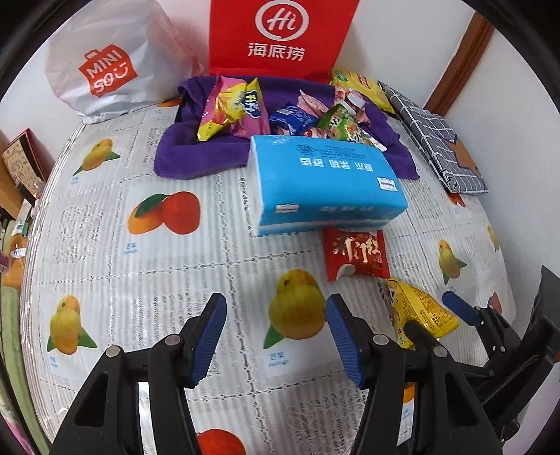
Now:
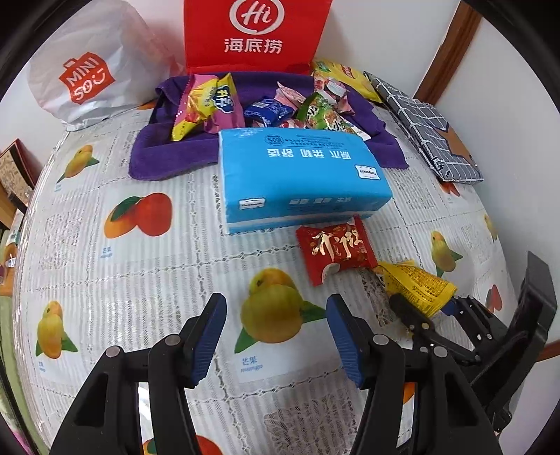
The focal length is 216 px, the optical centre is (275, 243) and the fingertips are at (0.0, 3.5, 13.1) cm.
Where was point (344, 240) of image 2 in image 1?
[364, 246]
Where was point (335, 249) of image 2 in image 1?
[354, 252]
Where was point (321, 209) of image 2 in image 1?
[345, 216]
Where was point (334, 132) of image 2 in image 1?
[356, 144]
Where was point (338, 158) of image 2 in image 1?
[362, 169]
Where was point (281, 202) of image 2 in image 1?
[312, 209]
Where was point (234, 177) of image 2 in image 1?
[271, 183]
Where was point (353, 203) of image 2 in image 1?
[373, 212]
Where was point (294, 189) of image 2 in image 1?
[325, 198]
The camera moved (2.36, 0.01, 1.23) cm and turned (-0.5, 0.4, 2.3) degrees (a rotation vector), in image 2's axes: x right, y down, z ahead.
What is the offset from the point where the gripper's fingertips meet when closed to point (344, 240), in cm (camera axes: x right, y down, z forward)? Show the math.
In image 1: (364, 246)
Lens distortion: too large to triangulate
Estimated depth ≈ 18.7 cm
Right of the camera ≈ 6.2 cm
Down from the camera ≈ -0.2 cm
Offset = (right, down, depth) - fingertips = (6.2, -0.2, 18.7) - (0.0, 3.5, 13.1) = (6.2, -3.7, 5.6) cm
Between the fingers? no
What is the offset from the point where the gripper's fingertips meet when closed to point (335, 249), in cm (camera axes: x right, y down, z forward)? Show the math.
In image 1: (354, 252)
Lens distortion: too large to triangulate
Estimated depth ≈ 18.4 cm
Right of the camera = (x - centre x) × depth / focal length = (335 - 275) × 18.4 / 216 = 5.1 cm
Down from the camera = (y - centre y) × depth / focal length = (249 - 243) × 18.4 / 216 = 0.5 cm
Offset = (right, down, depth) - fingertips = (5.1, 0.5, 18.4) - (0.0, 3.5, 13.1) = (5.1, -3.0, 5.3) cm
Between the fingers? no
